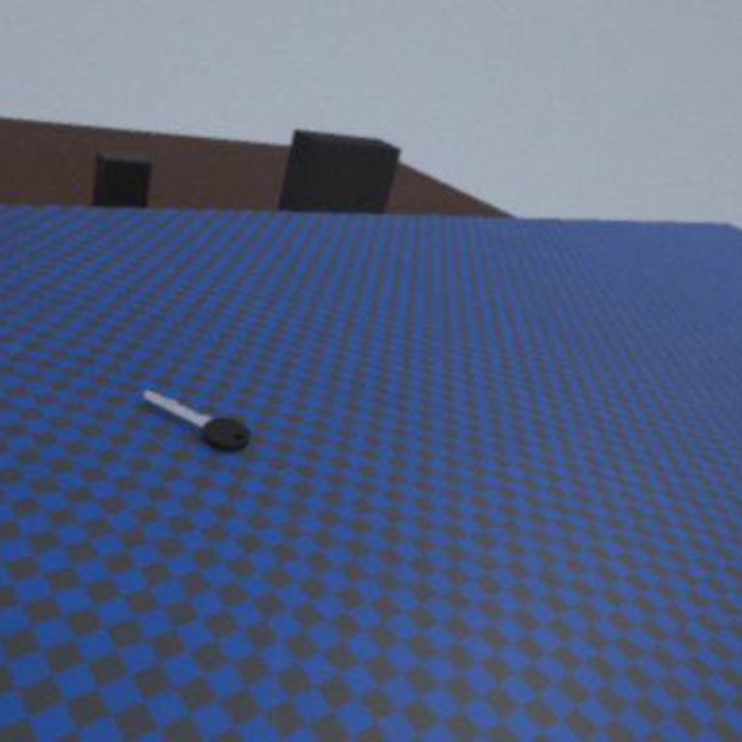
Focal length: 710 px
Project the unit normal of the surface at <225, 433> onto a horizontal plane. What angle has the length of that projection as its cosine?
89 degrees

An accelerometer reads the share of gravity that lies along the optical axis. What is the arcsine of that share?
26 degrees

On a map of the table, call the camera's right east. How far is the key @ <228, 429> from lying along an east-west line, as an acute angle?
14 degrees

